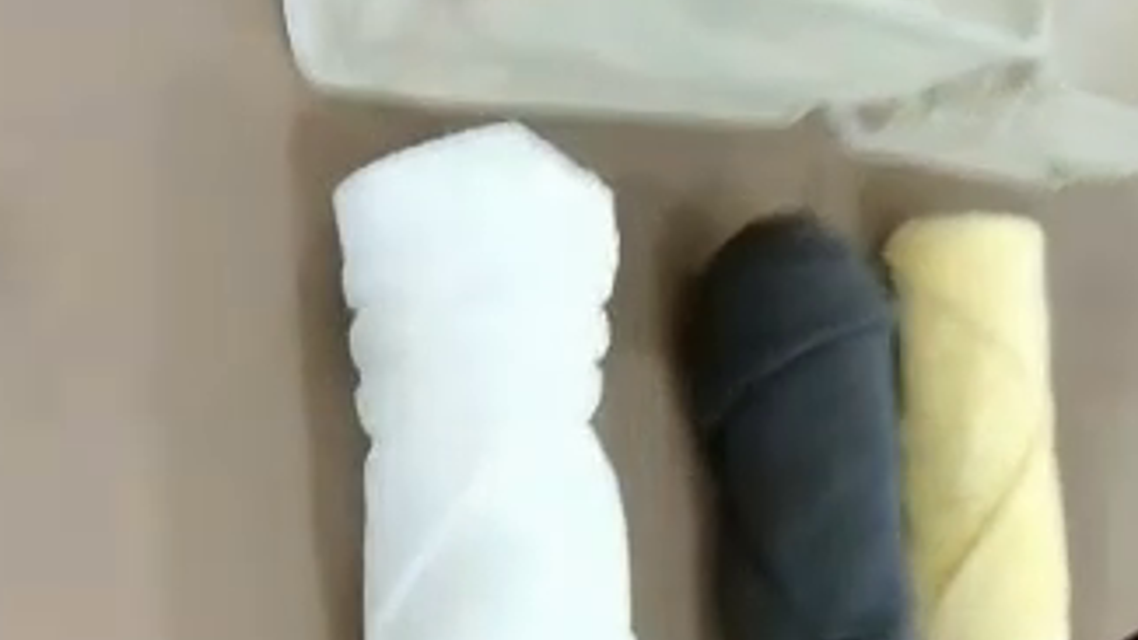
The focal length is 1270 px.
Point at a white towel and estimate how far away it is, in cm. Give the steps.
Location: (491, 494)
Endpoints: (364, 504), (619, 485)
Size in the image = √((619 − 364)² + (504 − 485)²) = 256 px
True size ≈ 7.6 cm
Depth = focal length × true size / size in the image = 1270 × 7.6 / 256 = 37.7 cm
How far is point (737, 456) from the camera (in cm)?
49.0
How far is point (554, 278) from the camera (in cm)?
36.5
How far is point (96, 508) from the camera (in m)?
0.344
